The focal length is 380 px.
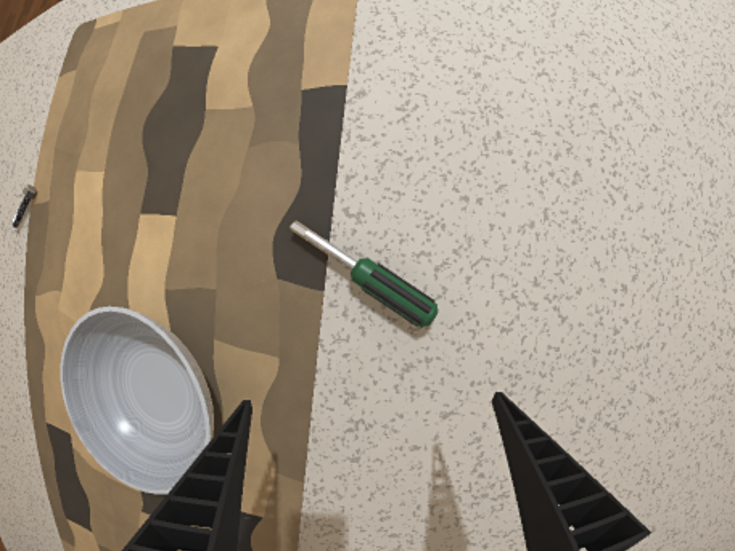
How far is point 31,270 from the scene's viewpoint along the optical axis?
9.74 inches

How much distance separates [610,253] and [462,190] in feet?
0.354

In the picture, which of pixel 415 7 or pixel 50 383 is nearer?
pixel 415 7

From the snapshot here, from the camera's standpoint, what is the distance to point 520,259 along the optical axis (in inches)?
8.49

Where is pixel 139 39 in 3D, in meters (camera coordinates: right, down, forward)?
(-0.189, -0.201, 0.232)

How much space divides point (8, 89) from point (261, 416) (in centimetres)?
45.8

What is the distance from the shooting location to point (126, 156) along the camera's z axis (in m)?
0.235

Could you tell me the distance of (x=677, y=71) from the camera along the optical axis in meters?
0.198

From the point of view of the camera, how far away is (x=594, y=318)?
21.2 cm

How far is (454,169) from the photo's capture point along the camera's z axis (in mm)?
217

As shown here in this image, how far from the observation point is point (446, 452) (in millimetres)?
223

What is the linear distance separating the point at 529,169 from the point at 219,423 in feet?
0.867

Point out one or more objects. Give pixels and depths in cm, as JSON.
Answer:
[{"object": "bowl", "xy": [135, 397], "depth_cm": 23.5}, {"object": "bolt", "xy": [29, 196], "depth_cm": 23.6}, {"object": "screwdriver", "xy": [378, 281], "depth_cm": 20.5}]

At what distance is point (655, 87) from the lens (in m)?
0.201

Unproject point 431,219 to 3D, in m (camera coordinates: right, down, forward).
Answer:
(0.038, -0.033, 0.219)

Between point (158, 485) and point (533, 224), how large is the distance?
29.6 cm

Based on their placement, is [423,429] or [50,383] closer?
[423,429]
